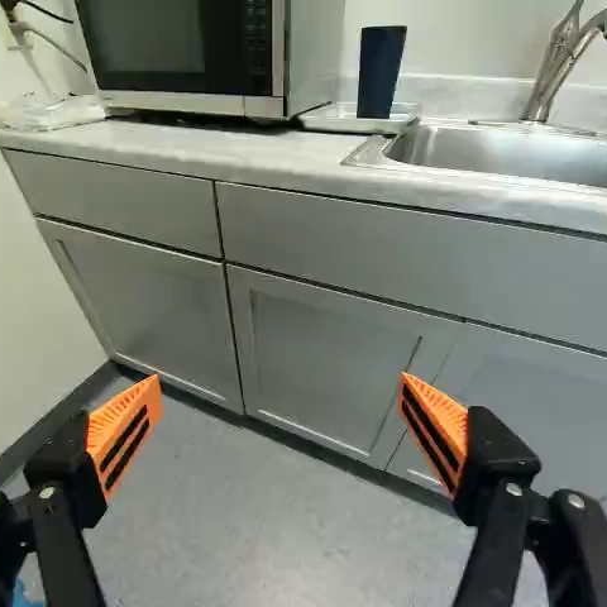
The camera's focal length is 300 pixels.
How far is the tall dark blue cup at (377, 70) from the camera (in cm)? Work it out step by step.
Physical size ≈ 7.6 cm
Edges: (359, 70), (397, 72)
Size in pixels = √((397 − 359)² + (72 − 70)²) = 38 px
Distance from the camera = focal length × physical size ÷ size in pixels = 300 × 7.6 ÷ 38 = 60.0 cm
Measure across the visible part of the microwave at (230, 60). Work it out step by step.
Physical size ≈ 59.1 cm
Edges: (90, 60), (338, 60)
Size in pixels = 338 − 90 = 248 px
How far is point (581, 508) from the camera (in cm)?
9.5
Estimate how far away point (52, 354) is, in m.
1.028
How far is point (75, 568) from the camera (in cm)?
8.4
